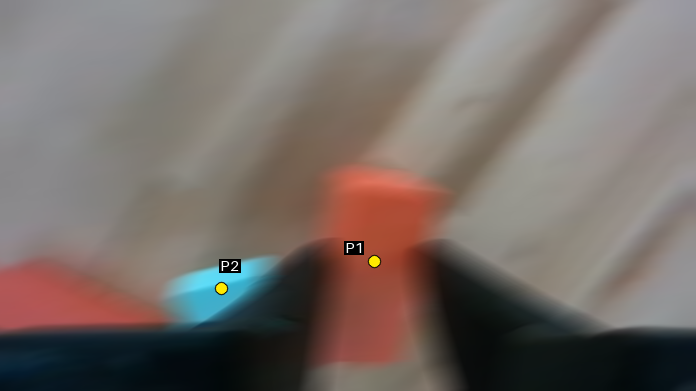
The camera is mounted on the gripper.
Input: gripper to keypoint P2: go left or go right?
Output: left
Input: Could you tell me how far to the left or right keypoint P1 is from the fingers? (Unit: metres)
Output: left by 0.003 metres
